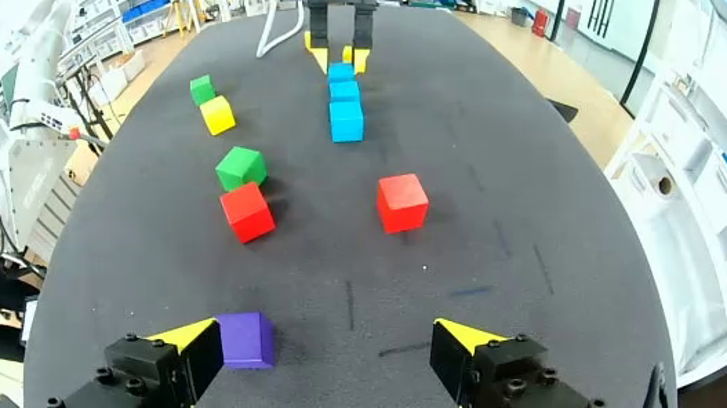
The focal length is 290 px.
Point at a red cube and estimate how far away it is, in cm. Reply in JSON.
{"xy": [403, 204], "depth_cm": 19.9}
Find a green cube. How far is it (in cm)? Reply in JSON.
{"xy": [240, 168], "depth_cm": 22.8}
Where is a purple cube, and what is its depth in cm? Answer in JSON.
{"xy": [247, 331], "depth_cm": 15.1}
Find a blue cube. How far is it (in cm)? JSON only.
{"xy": [348, 121], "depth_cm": 26.5}
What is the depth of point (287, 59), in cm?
41.2
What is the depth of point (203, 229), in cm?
23.1
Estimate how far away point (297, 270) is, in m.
0.207
